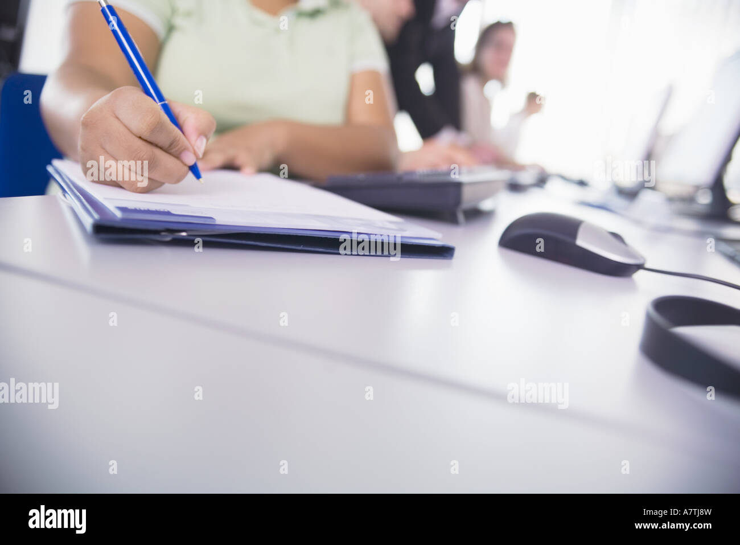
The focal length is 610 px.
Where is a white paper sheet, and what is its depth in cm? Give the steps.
Position in the image: (251, 201)
Endpoints: (56, 166), (437, 234)
Span in pixels = √((437 - 56)² + (234 - 166)²) = 387 px
True span ≈ 28.9 cm
Distance = focal length × true span / span in pixels = 610 × 28.9 / 387 = 45.6 cm
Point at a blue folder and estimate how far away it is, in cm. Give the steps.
Position in the image: (218, 232)
Endpoints: (73, 209), (452, 256)
Span in pixels = √((452 - 73)² + (256 - 209)²) = 382 px
True span ≈ 24.5 cm
Distance = focal length × true span / span in pixels = 610 × 24.5 / 382 = 39.1 cm
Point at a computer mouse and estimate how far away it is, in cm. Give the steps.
Position in the image: (572, 244)
Endpoints: (506, 227), (644, 261)
Span in pixels = √((644 - 506)² + (261 - 227)²) = 142 px
True span ≈ 11.1 cm
Distance = focal length × true span / span in pixels = 610 × 11.1 / 142 = 47.7 cm
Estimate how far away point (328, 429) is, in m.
0.266
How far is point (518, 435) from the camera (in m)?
0.263
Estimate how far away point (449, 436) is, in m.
0.263
